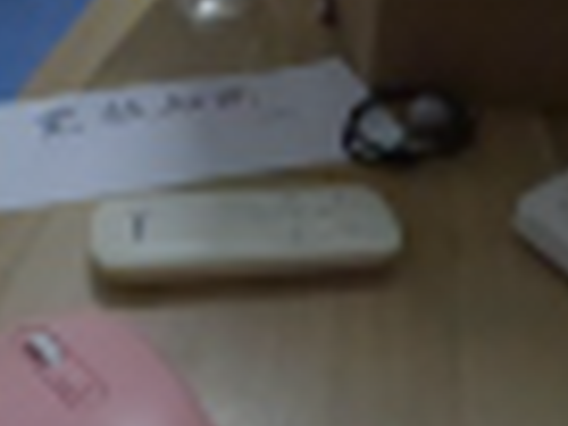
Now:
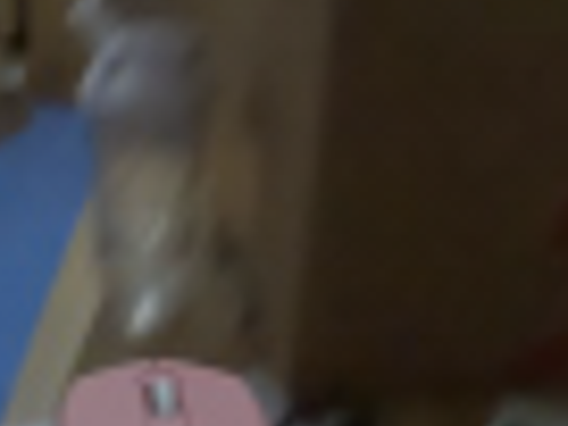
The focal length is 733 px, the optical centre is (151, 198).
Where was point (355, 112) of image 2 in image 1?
out of view
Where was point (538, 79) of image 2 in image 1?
out of view
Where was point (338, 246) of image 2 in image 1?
out of view
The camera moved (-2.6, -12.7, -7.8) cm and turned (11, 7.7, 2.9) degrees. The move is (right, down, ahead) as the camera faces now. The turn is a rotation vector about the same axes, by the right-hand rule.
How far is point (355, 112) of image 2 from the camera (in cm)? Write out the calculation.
Match in image 1: out of view, so can't triangulate
Estimated depth ≈ 38.2 cm
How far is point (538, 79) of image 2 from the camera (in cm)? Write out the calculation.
Match in image 1: out of view, so can't triangulate
Estimated depth ≈ 37.1 cm
